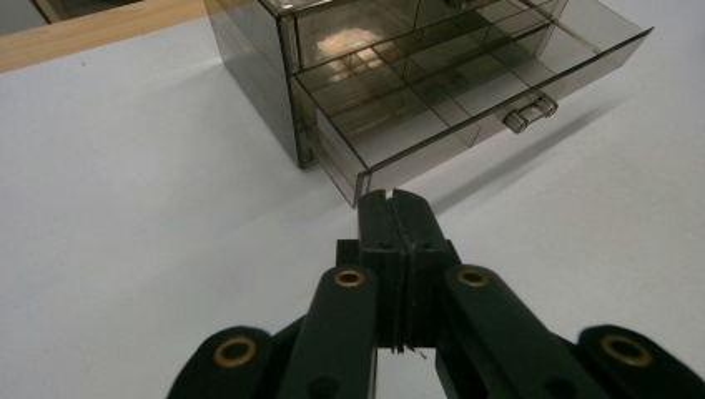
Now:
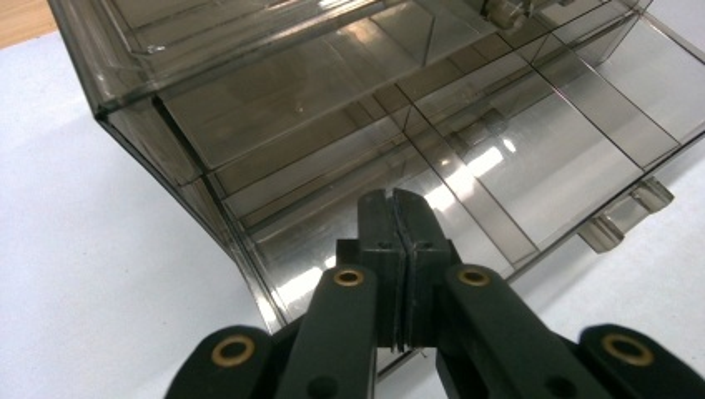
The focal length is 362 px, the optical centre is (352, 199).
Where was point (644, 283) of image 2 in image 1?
[560, 182]
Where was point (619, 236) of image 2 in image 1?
[525, 121]
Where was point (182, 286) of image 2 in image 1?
[256, 178]
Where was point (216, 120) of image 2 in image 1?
[314, 37]
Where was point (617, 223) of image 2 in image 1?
[525, 116]
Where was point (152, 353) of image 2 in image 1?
[239, 213]
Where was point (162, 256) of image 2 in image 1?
[241, 161]
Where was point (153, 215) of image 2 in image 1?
[234, 138]
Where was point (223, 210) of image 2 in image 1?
[307, 93]
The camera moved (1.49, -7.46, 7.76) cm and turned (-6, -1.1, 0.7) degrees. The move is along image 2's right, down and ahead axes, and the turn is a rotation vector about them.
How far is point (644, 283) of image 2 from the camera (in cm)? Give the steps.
Match in image 1: (560, 182)
Lens distortion: small
Without the rotation = (560, 182) rotated by (6, 1.1, -0.7) degrees = (571, 141)
Disparity in y = 141 - 283 = -142 px
Pixels from centre = 141 - 199 = -58 px
Depth = (focal length * move down - pixels from centre * move ahead) / disparity = (362 * (-7.46) - (-58) * 7.76) / (-142) = (-2700.52 - (-450.08)) / (-142) = -2250.44 / (-142) = 15.8 cm
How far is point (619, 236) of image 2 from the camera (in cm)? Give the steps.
Match in image 1: (525, 121)
Lens distortion: small
Without the rotation = (525, 121) rotated by (6, 1.1, -0.7) degrees = (538, 77)
Disparity in y = 77 - 236 = -159 px
Pixels from centre = 77 - 199 = -122 px
Depth = (focal length * move down - pixels from centre * move ahead) / disparity = (362 * (-7.46) - (-122) * 7.76) / (-159) = (-2700.52 - (-946.72)) / (-159) = -1753.8 / (-159) = 11.0 cm
